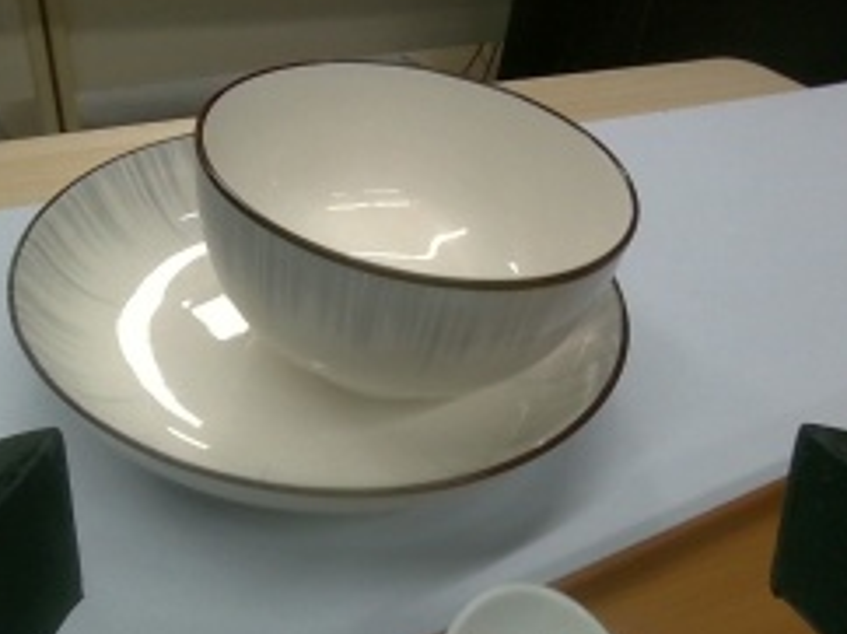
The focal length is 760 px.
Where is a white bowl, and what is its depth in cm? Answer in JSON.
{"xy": [418, 208], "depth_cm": 24.3}
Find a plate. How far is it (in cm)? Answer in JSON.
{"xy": [145, 352], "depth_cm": 23.4}
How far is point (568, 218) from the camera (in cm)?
21.4
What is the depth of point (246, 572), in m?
0.184
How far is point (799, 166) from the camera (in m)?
0.394
